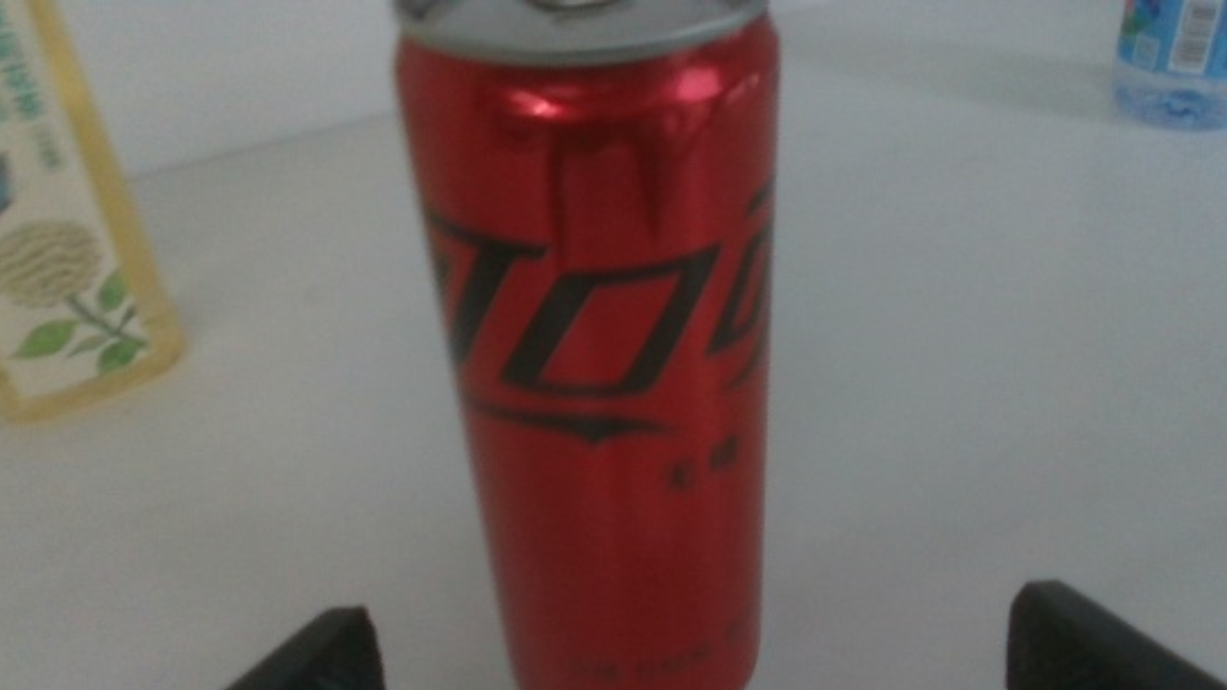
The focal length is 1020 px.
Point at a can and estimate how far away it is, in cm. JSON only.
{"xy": [589, 360], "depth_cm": 15.4}
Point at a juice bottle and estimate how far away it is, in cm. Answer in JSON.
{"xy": [37, 216], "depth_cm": 28.8}
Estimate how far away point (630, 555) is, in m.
0.179
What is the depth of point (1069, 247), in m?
0.374
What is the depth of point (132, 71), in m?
0.440
